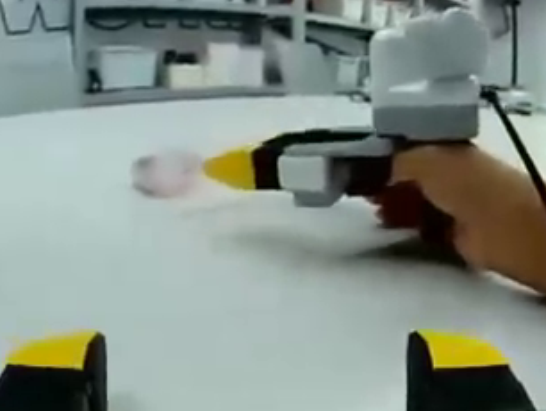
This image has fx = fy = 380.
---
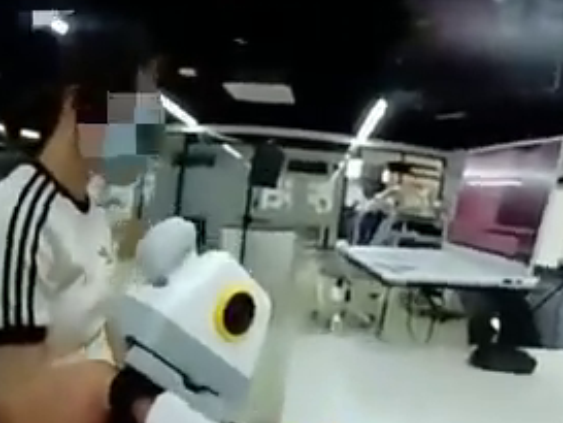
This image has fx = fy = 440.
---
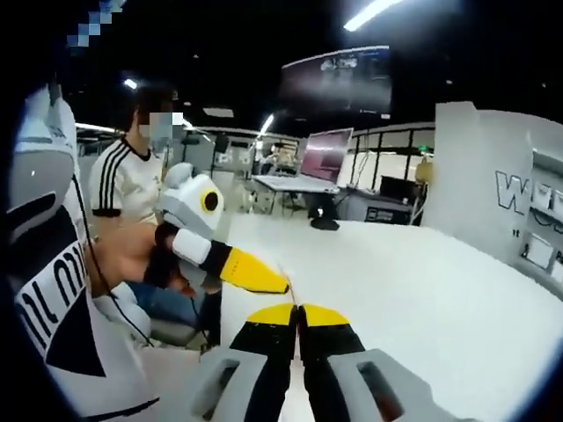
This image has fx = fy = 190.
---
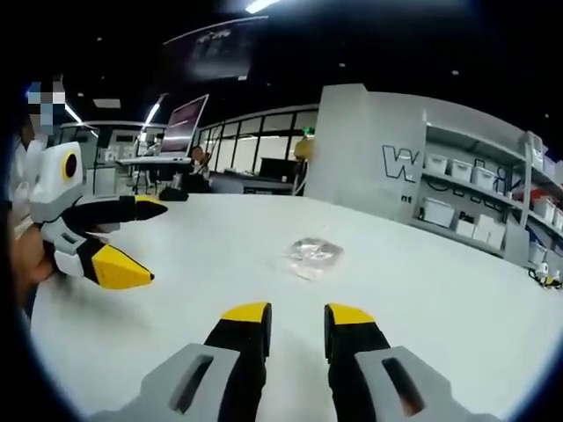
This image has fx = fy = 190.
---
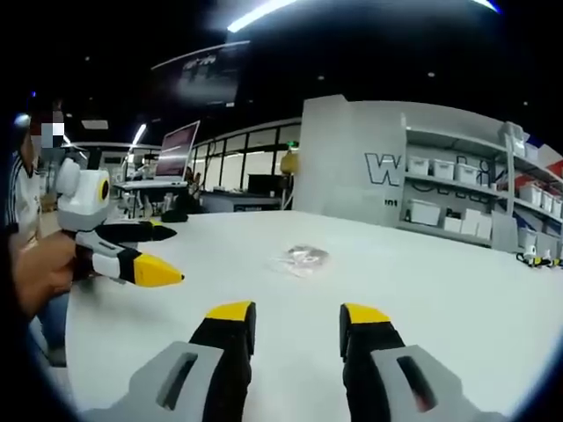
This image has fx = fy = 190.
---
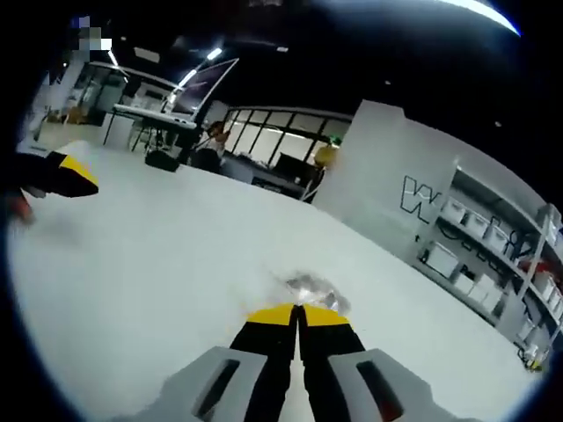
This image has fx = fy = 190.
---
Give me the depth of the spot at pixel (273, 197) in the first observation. 33.4 centimetres.
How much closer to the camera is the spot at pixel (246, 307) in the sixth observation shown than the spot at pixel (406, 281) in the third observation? 19.3 centimetres.
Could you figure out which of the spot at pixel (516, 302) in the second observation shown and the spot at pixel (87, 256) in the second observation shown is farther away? The spot at pixel (516, 302) in the second observation shown.
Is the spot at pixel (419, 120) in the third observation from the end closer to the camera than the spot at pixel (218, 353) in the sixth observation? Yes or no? No.
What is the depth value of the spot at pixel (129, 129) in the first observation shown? 62.1 centimetres.
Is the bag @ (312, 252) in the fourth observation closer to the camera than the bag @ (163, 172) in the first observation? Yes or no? Yes.
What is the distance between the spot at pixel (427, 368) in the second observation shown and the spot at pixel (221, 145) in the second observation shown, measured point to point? 580.5 centimetres.
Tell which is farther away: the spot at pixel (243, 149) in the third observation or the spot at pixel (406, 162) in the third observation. The spot at pixel (243, 149) in the third observation.
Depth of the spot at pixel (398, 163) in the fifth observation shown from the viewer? 226.7 centimetres.
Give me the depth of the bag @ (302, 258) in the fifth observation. 32.9 centimetres.
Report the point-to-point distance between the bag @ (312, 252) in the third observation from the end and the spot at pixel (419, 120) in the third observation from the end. 283.3 centimetres.
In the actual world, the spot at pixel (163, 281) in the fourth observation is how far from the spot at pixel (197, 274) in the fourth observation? 4.2 centimetres.
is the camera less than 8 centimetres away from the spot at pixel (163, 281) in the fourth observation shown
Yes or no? No.
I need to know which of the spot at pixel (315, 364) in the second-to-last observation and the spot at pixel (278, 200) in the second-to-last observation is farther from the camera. The spot at pixel (278, 200) in the second-to-last observation.
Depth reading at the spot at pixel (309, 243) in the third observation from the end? 28.9 centimetres.
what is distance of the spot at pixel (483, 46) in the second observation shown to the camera 75.4 centimetres.
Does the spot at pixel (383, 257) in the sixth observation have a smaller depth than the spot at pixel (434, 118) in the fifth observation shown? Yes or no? Yes.
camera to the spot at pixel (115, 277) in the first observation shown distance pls 20.1 centimetres.
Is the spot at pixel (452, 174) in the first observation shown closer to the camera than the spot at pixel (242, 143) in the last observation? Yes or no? Yes.
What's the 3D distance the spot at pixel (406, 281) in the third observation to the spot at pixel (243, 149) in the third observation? 586.8 centimetres.
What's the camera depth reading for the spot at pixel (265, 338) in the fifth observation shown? 14.4 centimetres.
